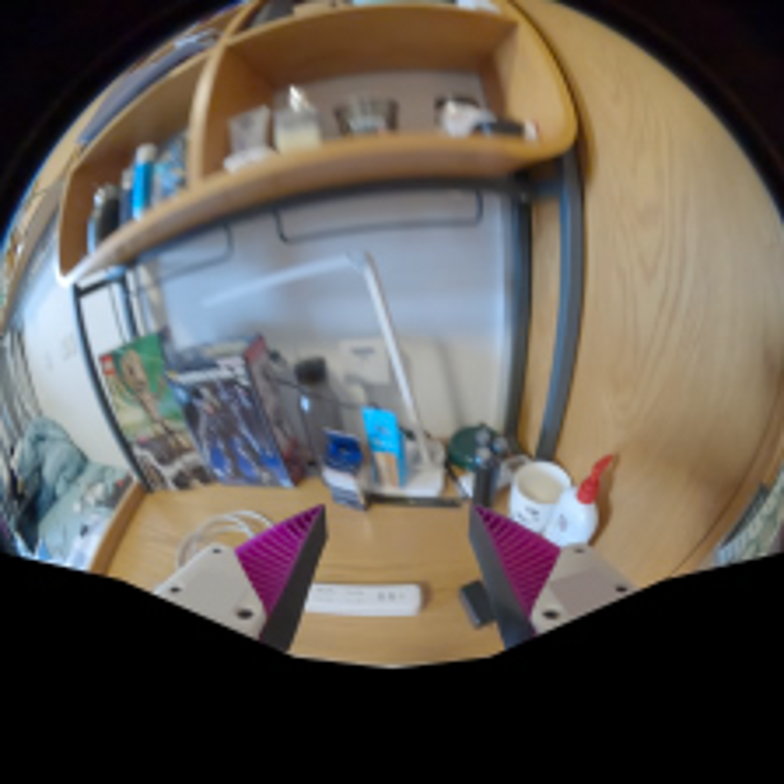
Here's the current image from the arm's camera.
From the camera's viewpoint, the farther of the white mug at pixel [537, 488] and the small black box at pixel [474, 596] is the white mug.
